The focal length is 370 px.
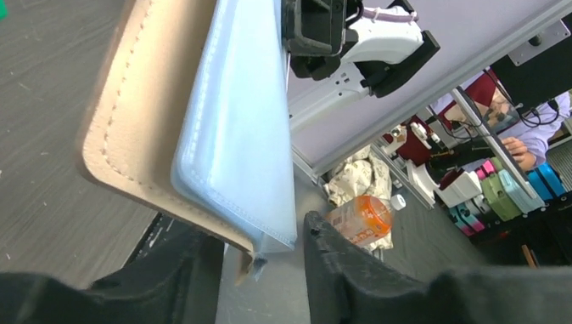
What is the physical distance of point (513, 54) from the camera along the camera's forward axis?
88.6cm

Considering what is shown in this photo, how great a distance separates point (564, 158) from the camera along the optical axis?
14.623 ft

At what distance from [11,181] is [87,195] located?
9.3 centimetres

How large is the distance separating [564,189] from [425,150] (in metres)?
3.927

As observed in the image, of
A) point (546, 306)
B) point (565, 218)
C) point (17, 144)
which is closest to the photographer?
point (546, 306)

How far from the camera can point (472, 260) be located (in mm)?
4516

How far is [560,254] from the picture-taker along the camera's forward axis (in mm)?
4441

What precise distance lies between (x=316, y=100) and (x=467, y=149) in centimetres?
98.9

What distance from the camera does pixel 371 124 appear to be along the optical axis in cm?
91.3

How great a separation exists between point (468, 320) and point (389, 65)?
544mm

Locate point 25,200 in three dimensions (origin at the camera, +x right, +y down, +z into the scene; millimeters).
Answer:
(-325, 47, 435)

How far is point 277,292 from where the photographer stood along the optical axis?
2.202 feet

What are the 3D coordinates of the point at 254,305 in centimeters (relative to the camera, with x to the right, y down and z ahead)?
(-5.4, 24.2, 61.3)

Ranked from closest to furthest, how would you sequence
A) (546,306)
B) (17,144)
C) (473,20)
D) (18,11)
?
(546,306)
(17,144)
(18,11)
(473,20)

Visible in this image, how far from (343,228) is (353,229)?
0.023 meters

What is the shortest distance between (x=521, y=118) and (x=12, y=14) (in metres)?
1.086

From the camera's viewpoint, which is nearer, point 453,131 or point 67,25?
point 67,25

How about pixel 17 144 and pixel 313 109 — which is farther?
pixel 313 109

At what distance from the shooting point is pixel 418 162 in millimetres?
1518

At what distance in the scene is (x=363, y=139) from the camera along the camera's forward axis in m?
0.920

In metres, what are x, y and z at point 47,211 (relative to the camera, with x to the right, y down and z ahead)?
(-0.304, 0.063, 0.447)

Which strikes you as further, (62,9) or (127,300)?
(62,9)

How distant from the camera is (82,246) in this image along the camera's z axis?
45.9cm
